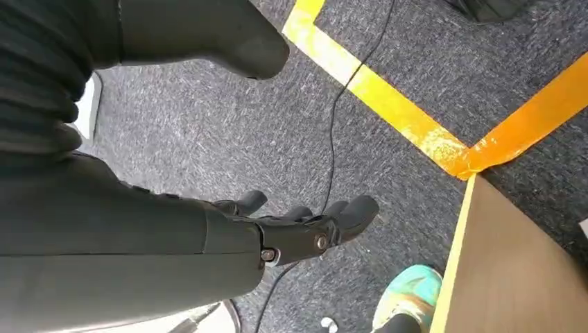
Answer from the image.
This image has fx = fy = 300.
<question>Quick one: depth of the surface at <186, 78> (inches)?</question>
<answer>34.7 in</answer>
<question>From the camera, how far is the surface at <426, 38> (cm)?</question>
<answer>53.1 cm</answer>
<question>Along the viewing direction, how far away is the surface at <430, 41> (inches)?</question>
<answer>20.8 in</answer>
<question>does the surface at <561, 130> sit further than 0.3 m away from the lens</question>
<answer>yes</answer>
